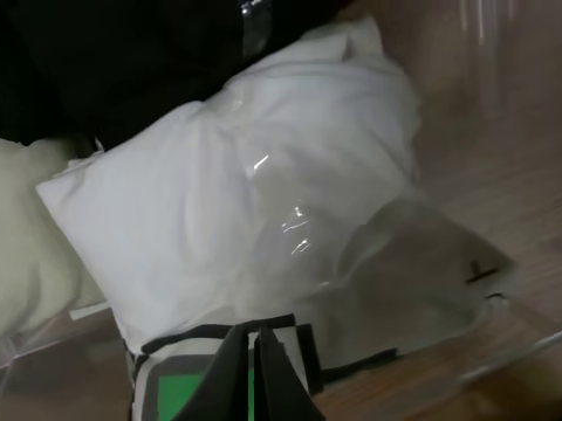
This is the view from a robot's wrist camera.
| point (453, 144) depth (from camera) | 11 inches |
| point (266, 366) → point (145, 188) length | 4 inches |
| point (145, 188) depth from viewpoint | 6 inches |
| point (485, 83) depth estimate | 11 inches |
| depth reading for point (436, 167) | 11 inches |
| camera proximity point (457, 354) vs point (164, 208) | Point (164, 208) |
| range to point (266, 366) | 3 inches |
